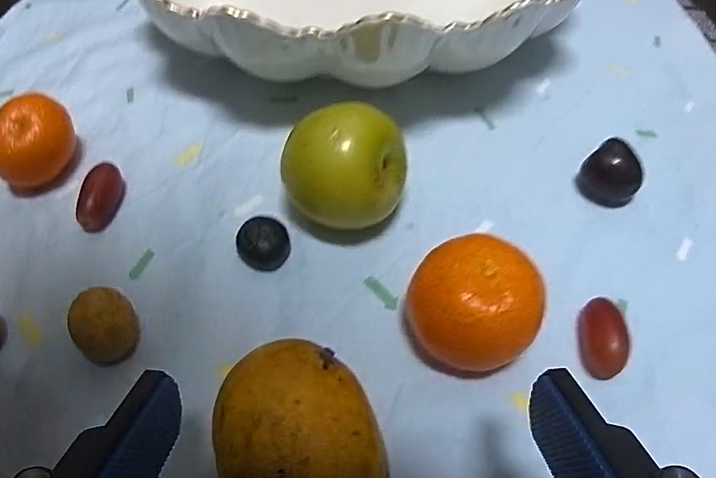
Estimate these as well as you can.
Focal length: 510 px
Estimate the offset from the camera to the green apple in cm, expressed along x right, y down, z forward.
-0.3, -2.7, 17.4
